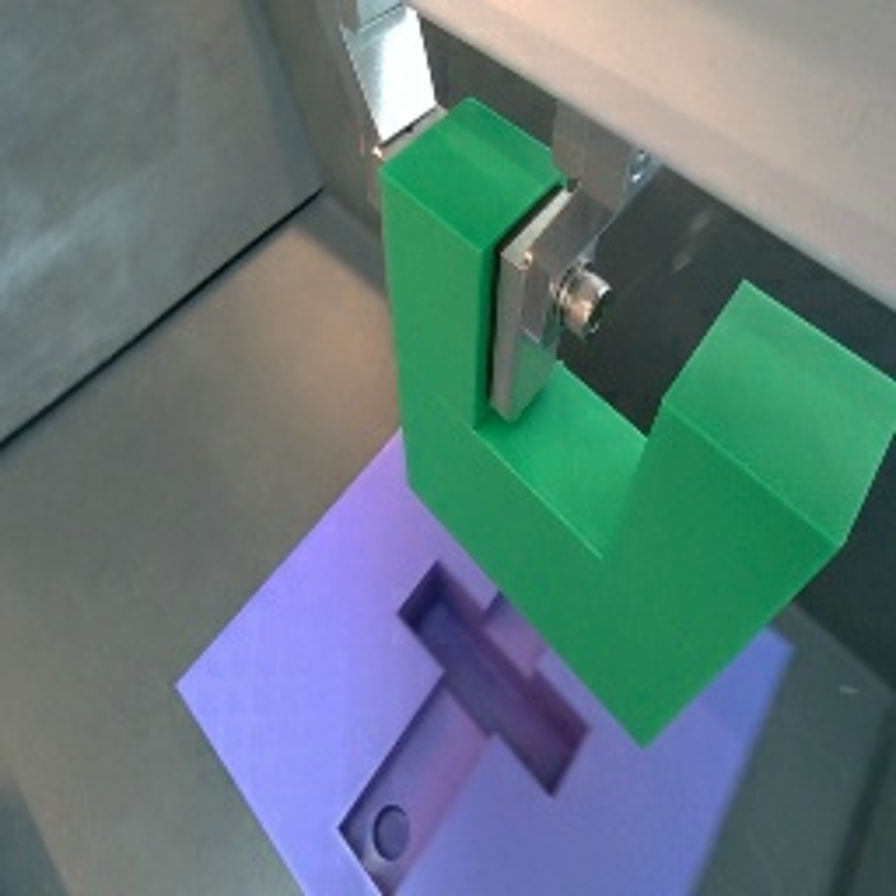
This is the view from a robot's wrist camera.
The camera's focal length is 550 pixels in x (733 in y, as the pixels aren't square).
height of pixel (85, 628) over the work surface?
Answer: 0.0 centimeters.
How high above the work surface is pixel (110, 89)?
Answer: 9.3 centimeters.
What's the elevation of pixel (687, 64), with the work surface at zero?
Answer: 30.3 centimeters.
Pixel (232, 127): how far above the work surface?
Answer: 5.2 centimeters.
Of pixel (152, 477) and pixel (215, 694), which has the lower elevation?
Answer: Pixel (152, 477).
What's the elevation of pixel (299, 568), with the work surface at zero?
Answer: 5.3 centimeters.
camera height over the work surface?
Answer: 33.6 centimeters.
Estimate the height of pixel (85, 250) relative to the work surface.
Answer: 4.6 centimeters.
